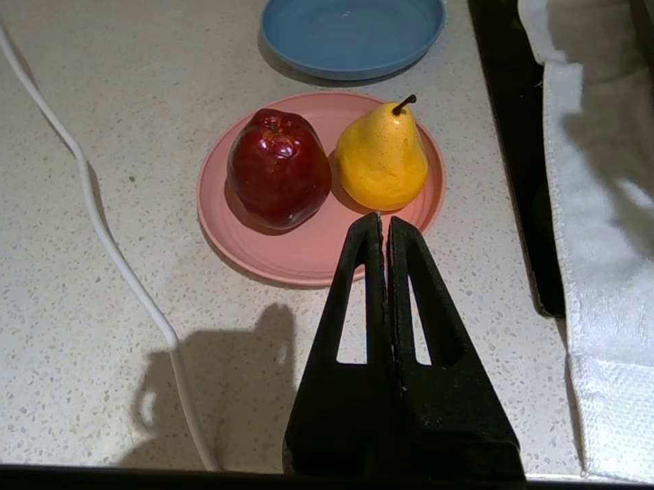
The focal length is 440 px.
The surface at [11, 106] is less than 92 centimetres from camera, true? yes
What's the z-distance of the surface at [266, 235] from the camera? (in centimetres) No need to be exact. Maybe 34 centimetres.
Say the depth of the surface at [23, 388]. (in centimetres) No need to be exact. 29 centimetres.
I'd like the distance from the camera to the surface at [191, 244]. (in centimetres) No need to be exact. The surface at [191, 244] sits about 35 centimetres away.
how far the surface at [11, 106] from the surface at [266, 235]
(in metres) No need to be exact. I'd say 0.32 metres.
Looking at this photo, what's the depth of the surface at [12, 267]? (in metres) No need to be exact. The surface at [12, 267] sits about 0.35 metres away.
